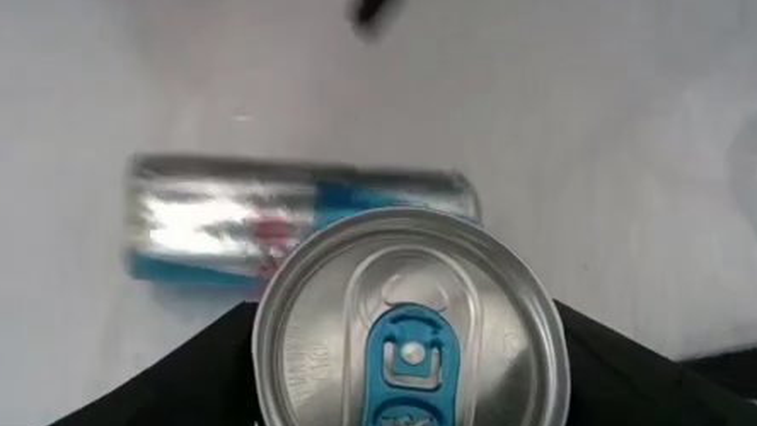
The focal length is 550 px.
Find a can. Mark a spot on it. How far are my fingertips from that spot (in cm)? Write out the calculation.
Where the fingertips would meet: at (383, 325), depth ≈ 11.0 cm
Can: at (408, 343), depth ≈ 8.9 cm
Forward = object depth - fingertip depth = 8.9 - 11.0 = -2.1 cm
Right of the fingertips ≈ 0.2 cm
Down from the fingertips ≈ -0.1 cm
Distance = sqrt(forward^2 + right^2 + down^2) = sqrt((-2.1)^2 + 0.2^2 + (-0.1)^2) = 2.1 cm
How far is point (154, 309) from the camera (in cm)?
23.2
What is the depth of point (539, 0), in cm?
33.0
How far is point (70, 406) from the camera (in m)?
0.213
